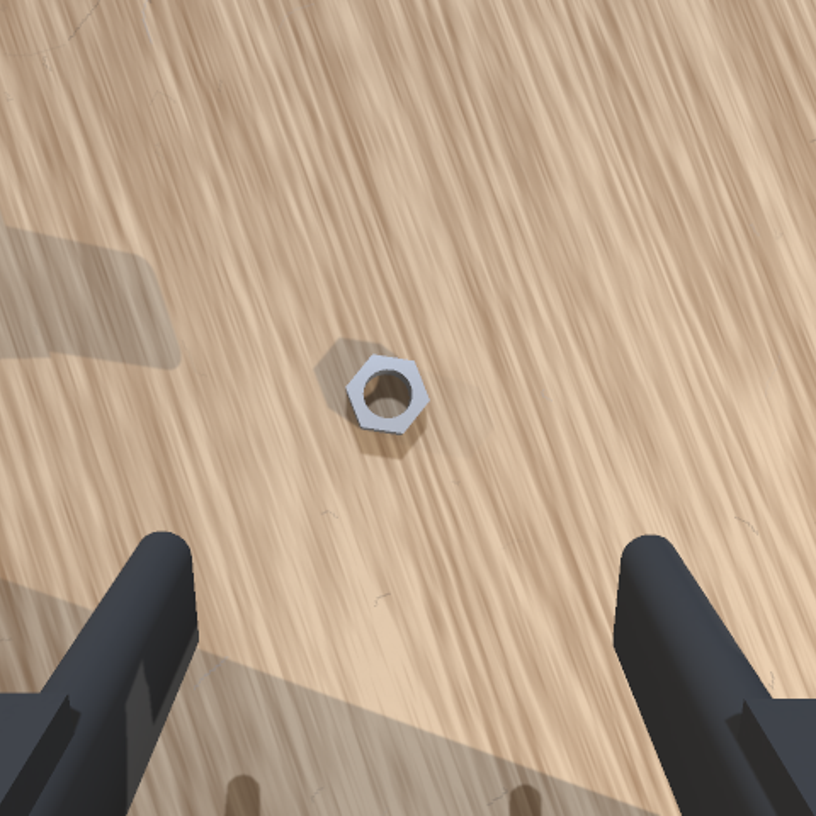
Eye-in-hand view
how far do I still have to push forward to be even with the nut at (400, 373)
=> 9.8 centimeters
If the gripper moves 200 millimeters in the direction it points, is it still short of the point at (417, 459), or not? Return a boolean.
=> false
